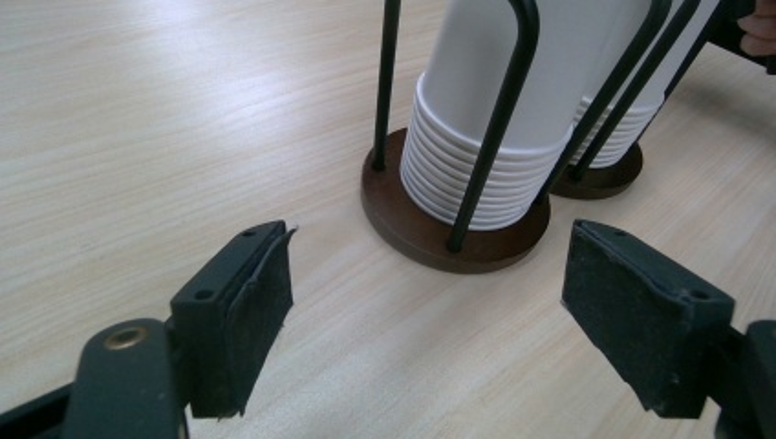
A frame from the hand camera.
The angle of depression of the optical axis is 49°.
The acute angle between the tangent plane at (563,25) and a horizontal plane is 85°.
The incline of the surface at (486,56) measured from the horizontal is 83°.
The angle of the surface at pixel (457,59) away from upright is 7°.
